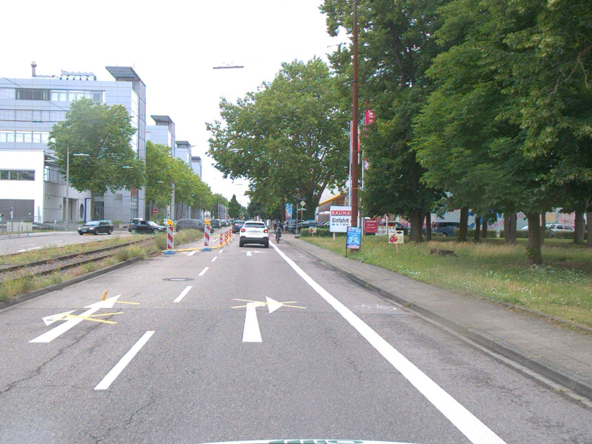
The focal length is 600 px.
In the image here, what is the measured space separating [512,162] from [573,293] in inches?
297

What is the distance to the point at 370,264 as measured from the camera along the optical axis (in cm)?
2180

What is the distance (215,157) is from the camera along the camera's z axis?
75.7 metres

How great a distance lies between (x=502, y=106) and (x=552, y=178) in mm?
4304

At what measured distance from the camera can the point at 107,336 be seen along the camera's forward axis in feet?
26.6

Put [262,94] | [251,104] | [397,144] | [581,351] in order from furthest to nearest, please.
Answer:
[251,104]
[262,94]
[397,144]
[581,351]

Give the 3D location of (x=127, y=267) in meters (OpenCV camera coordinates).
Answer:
(-5.93, 1.53, 20.95)

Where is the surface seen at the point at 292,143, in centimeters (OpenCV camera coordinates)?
(-50, -975, 7739)

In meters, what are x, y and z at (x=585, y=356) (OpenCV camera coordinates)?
(3.30, 1.47, 6.88)

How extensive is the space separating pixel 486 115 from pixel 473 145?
1100 mm

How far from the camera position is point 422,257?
977 inches

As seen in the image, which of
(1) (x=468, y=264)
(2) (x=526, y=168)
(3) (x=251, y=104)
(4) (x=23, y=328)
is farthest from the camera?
(3) (x=251, y=104)

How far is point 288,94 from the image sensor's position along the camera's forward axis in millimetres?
73101

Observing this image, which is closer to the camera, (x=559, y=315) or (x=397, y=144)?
(x=559, y=315)

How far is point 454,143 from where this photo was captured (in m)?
20.8

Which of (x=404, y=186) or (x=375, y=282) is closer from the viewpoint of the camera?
(x=375, y=282)

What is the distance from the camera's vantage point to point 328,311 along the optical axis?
11.0 m

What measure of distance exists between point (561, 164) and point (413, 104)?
66.5 ft

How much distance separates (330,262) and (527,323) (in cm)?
1511

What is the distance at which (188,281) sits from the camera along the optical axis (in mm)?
16193

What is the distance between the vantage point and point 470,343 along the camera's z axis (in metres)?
8.22

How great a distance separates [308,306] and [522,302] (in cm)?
384

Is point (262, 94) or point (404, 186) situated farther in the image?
point (262, 94)
